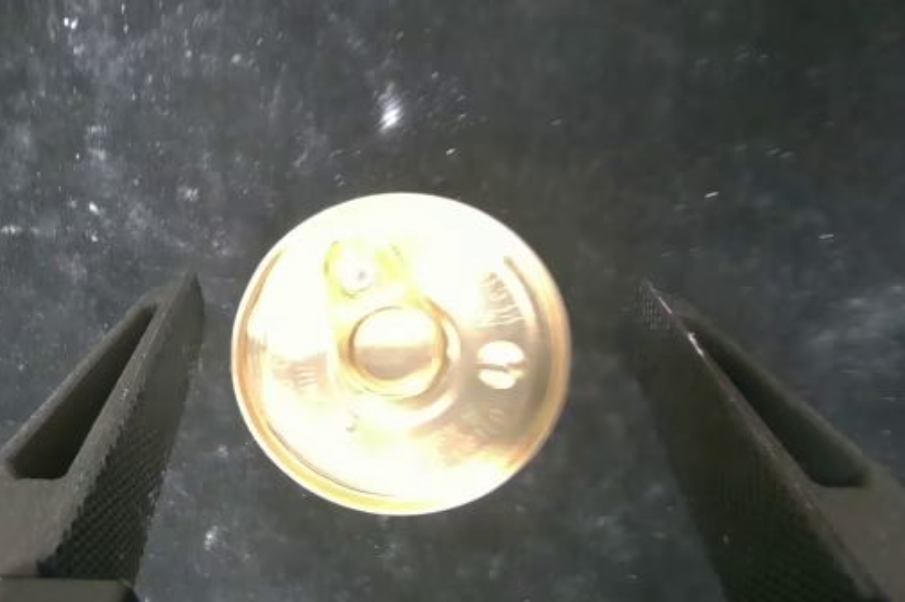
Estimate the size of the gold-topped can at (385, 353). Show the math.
Actual size ≈ 6.6 cm
Endpoints: (232, 353), (570, 353)
Apparent size = 570 − 232 = 338 px
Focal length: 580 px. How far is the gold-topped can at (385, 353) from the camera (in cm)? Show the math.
Depth = focal length × actual size ÷ apparent size = 580 × 6.6 ÷ 338 = 11.3 cm
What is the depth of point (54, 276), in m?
0.148
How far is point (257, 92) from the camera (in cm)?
13.4
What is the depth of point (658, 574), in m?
0.163
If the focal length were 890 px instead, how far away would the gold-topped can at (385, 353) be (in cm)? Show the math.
Depth = focal length × actual size ÷ apparent size = 890 × 6.6 ÷ 338 = 17.4 cm
